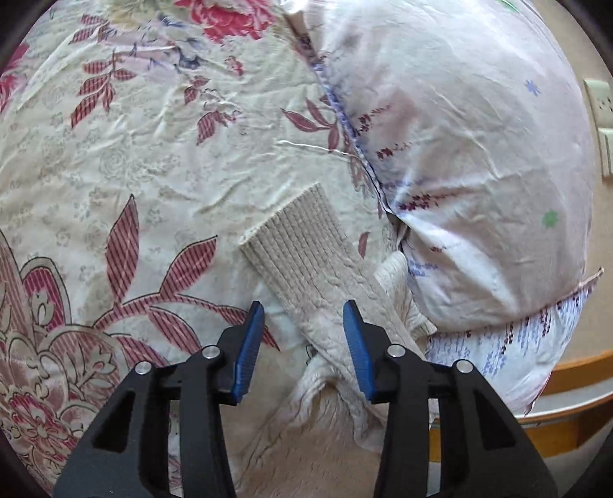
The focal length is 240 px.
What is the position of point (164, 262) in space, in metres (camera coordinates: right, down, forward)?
(-0.059, 0.005, 0.087)

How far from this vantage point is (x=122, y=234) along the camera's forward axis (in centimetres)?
7.3

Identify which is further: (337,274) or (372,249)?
(372,249)

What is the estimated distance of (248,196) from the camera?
0.409 feet

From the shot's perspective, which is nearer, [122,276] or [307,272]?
[122,276]

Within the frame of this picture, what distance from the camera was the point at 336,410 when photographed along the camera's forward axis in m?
0.144

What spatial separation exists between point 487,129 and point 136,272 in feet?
0.849

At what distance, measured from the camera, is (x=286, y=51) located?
0.511ft

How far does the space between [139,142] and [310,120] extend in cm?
13.7

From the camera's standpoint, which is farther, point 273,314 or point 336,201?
point 336,201

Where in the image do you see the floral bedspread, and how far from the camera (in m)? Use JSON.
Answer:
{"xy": [115, 161], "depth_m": 0.071}

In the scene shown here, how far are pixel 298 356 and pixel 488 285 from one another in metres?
0.238

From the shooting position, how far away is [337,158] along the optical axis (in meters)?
0.194

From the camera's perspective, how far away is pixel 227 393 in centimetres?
6.4

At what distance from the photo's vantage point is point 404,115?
0.169 m

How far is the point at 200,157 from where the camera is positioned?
10.4 cm

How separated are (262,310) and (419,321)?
0.261 metres

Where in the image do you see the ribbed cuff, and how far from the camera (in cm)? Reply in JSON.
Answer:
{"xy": [299, 245], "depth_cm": 14.3}

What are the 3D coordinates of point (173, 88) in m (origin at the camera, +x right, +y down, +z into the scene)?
(-0.072, -0.089, 0.091)
